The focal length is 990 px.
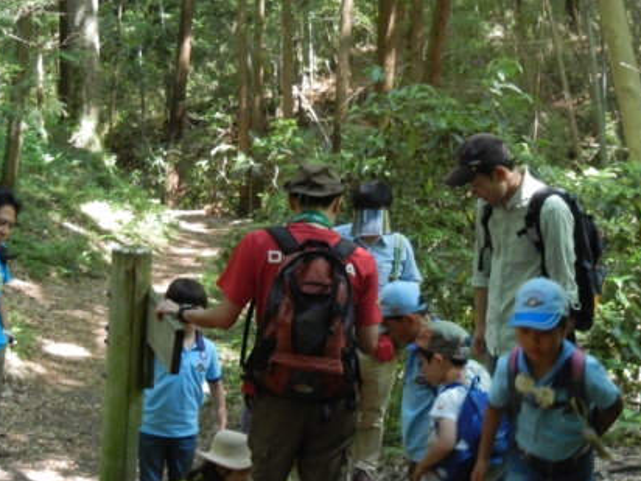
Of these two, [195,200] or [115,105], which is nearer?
[195,200]

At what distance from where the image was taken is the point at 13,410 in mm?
9972

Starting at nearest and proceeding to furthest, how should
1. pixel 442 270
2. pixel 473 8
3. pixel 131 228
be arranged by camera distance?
pixel 442 270, pixel 131 228, pixel 473 8

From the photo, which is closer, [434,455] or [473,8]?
[434,455]

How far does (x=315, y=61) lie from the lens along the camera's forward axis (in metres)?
36.5

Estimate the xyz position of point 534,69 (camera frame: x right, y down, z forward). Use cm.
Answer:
(558, -446, 2579)

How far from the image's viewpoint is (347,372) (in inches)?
155

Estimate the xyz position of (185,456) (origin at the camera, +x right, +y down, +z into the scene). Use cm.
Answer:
(-78, 126, 572)

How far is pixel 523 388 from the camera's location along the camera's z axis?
3435mm

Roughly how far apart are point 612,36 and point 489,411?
9.08 metres

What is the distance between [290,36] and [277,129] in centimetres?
865

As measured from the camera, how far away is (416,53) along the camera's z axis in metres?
17.4

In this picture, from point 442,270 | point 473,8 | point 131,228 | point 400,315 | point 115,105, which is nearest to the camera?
point 400,315

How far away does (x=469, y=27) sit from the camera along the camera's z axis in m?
25.0

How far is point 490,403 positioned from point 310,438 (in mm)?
837

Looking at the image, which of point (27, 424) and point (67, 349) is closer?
point (27, 424)

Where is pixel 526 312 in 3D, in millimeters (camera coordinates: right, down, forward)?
(706, 245, 3359)

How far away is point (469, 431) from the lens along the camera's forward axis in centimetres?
381

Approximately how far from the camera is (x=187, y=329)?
4.77 meters

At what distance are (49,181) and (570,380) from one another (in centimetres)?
1891

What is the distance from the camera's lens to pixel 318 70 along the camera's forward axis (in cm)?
3766

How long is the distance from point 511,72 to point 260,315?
4537 mm

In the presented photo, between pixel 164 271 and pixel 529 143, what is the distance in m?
11.7
